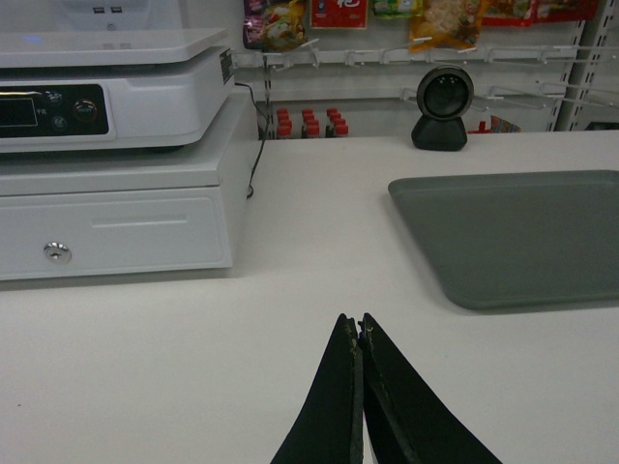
Seen from the camera, which is farther off, the spot at x=212, y=357 or the spot at x=604, y=40?
Answer: spot at x=604, y=40
distance camera the spot at x=515, y=86
Use cm. Leave out the unit.
Answer: 116.9
Please tell me whether the spot at x=92, y=29 or the spot at x=85, y=375 is farther from the camera.
Answer: spot at x=92, y=29
Ranking the spot at x=96, y=425 and the spot at x=110, y=242 by distance from the camera, which comes out farther?
Answer: spot at x=110, y=242
